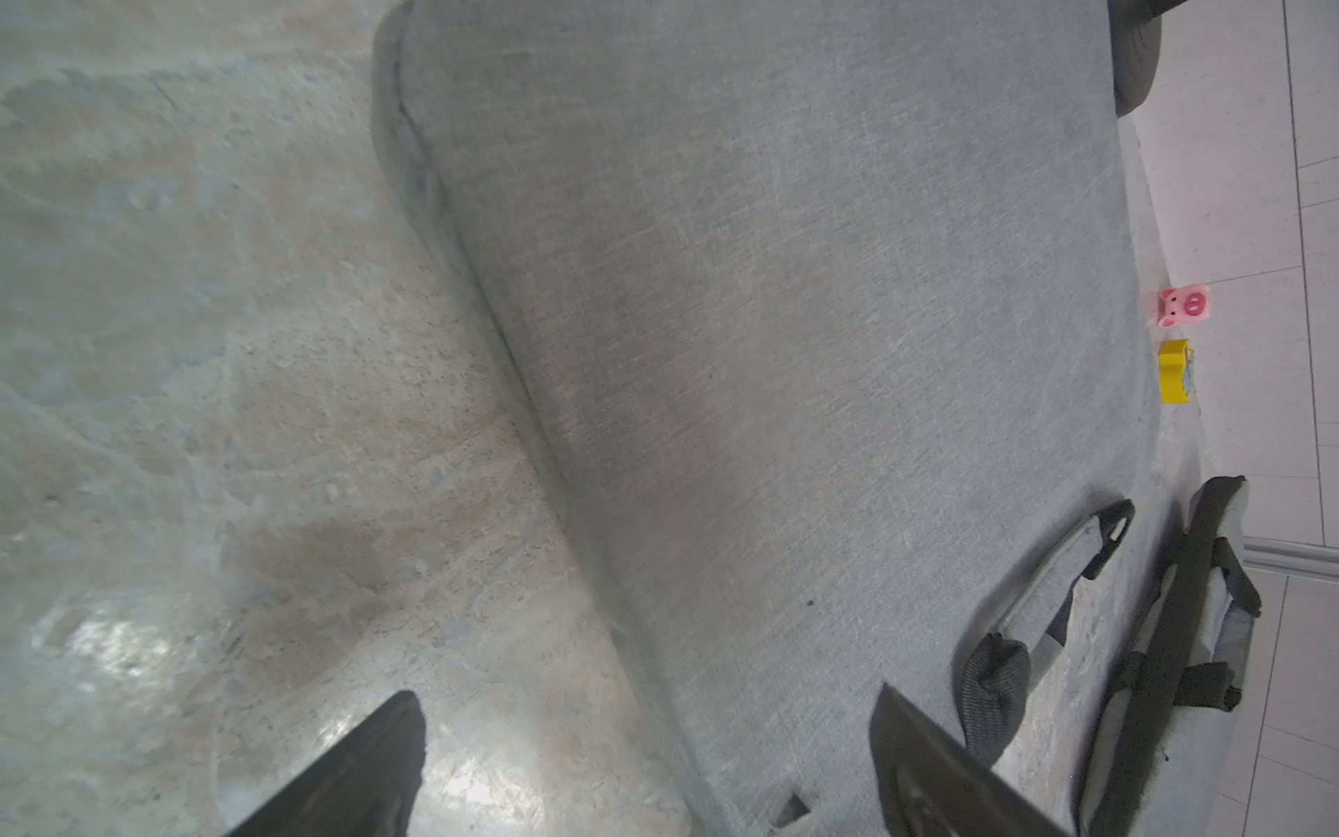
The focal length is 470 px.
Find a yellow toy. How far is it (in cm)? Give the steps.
Pixel: (1174, 356)
Endpoints: (1175, 340), (1176, 403)
Size in pixels = sqrt((1176 - 1175)**2 + (403 - 340)**2) = 63 px
Actual size ~ 5.5 cm
Distance = focal length * actual size / size in pixels = 470 * 5.5 / 63 = 41.0 cm
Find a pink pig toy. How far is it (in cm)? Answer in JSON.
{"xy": [1183, 303], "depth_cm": 41.0}
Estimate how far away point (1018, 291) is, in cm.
20.6
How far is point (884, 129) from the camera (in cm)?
15.5
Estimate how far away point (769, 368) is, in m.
0.136
